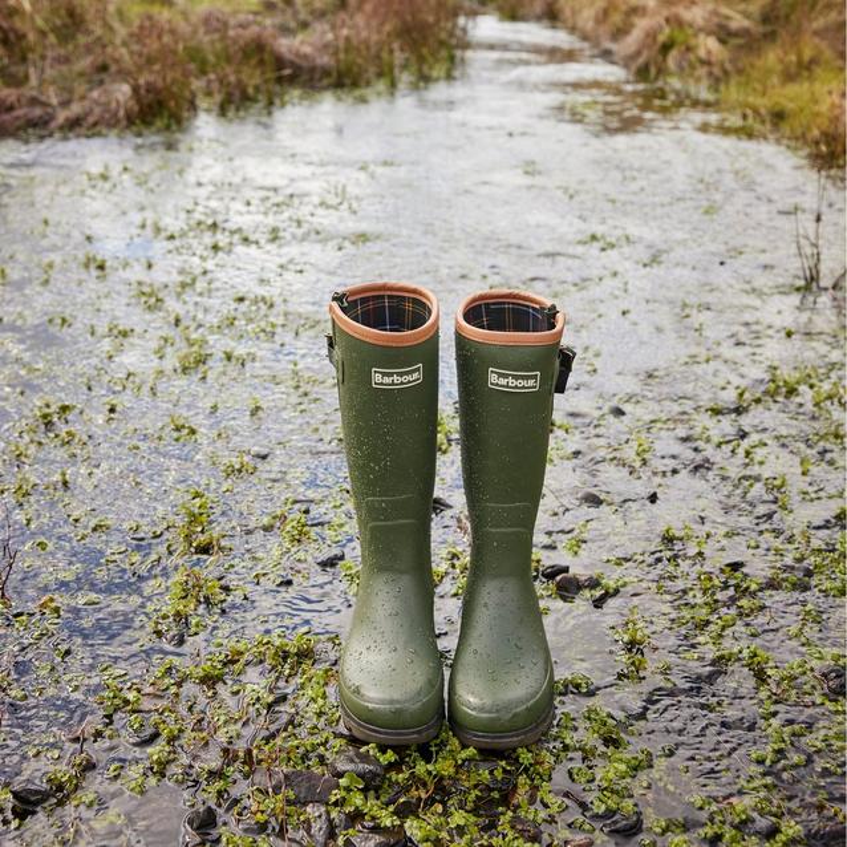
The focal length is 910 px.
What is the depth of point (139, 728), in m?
2.182
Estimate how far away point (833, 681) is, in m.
2.400
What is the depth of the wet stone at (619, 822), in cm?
195.5
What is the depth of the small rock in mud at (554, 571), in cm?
287.1
